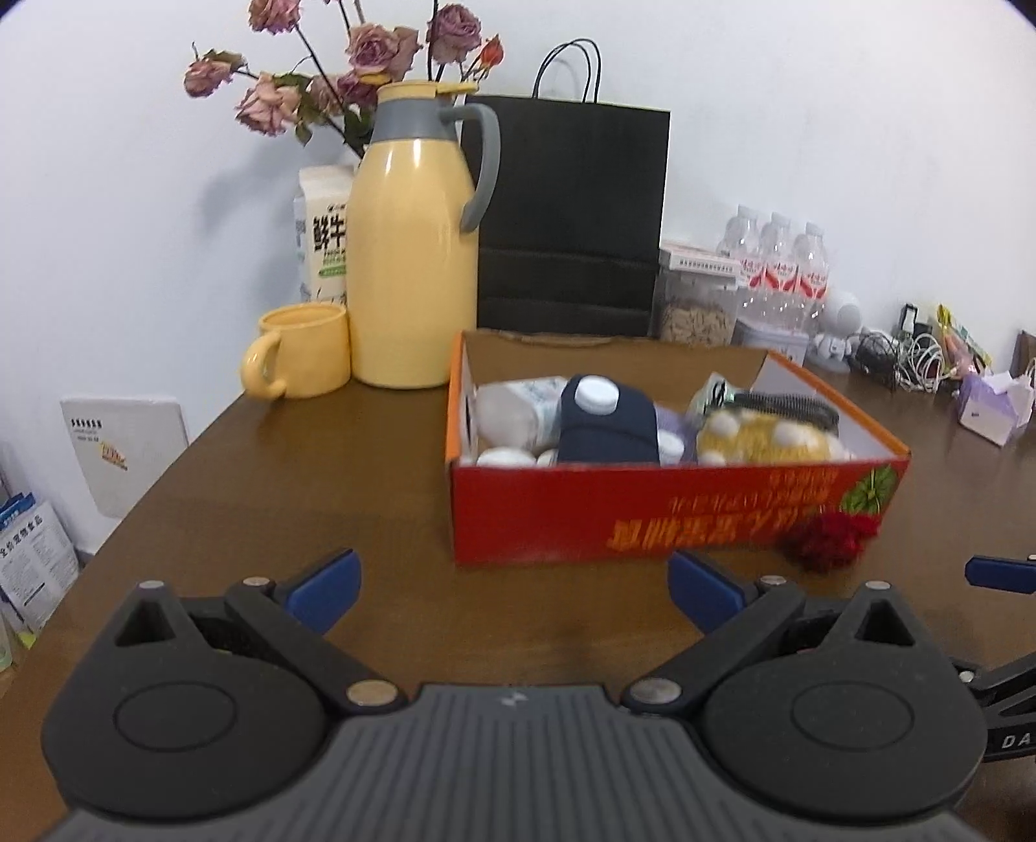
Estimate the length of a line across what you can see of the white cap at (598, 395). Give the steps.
True size: about 3.0 cm
Endpoints: (575, 390), (618, 400)
Size in the image = sqrt((618 - 575)^2 + (400 - 390)^2) = 44 px
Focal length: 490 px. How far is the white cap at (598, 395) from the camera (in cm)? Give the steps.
Depth = focal length * true size / size in the image = 490 * 3.0 / 44 = 33.4 cm
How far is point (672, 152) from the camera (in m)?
0.593
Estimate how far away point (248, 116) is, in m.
0.363
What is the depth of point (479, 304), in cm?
59.1
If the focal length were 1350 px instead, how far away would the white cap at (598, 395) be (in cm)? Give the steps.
Depth = focal length * true size / size in the image = 1350 * 3.0 / 44 = 92.0 cm
